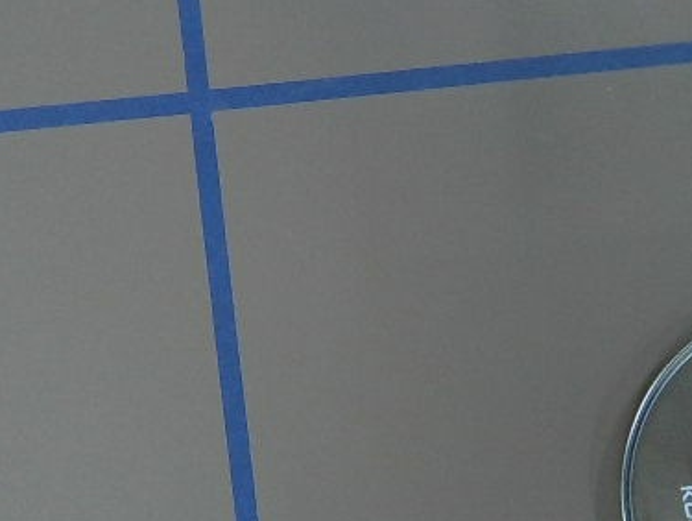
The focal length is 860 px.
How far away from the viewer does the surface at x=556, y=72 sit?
16.1 in

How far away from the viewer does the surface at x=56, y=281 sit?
14.7 in

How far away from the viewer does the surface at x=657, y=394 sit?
15.8 in

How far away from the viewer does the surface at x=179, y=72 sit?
15.2 in

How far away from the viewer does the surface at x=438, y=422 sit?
15.5 in

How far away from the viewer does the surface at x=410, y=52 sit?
15.8 in

